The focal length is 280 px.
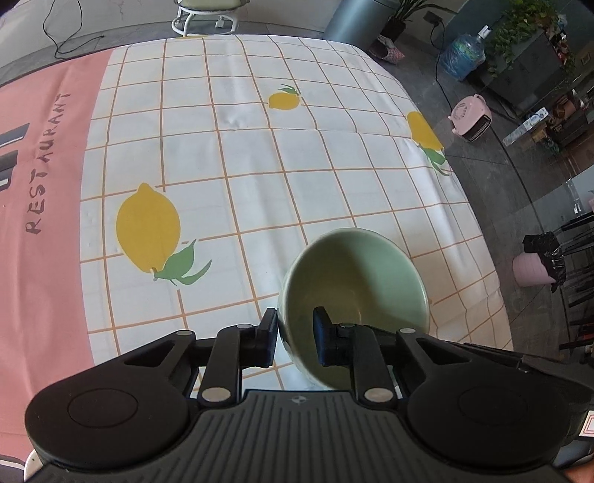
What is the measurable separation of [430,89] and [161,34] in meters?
1.41

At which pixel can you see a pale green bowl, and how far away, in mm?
(356, 290), 183 mm

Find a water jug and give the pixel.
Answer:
(463, 55)

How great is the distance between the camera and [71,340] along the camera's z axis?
12.4cm

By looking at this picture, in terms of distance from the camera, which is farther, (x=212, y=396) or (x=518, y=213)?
(x=518, y=213)

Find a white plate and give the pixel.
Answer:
(29,463)

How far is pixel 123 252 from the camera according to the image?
15.6 centimetres

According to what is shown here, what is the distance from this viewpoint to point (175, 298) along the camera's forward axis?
6.26 inches

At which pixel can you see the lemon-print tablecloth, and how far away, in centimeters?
[259, 167], 21.2 centimeters

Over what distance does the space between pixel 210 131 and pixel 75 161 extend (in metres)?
0.12

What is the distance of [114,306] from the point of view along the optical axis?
0.14 meters

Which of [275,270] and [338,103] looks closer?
[275,270]

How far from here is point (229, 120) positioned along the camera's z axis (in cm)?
21.9

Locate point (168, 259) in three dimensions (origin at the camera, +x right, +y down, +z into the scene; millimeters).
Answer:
(-83, 7, 165)

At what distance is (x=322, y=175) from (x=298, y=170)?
22mm

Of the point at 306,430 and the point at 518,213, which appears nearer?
the point at 306,430

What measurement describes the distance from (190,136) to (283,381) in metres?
0.20

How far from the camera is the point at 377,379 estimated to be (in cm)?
6.6

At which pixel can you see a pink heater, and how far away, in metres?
(469, 120), 1.066 metres

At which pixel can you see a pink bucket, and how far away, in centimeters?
(534, 268), 83.6 centimeters

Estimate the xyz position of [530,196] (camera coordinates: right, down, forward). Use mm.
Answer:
(1592, -355, 1370)

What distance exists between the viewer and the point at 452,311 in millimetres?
230

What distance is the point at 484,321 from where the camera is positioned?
24.3 cm
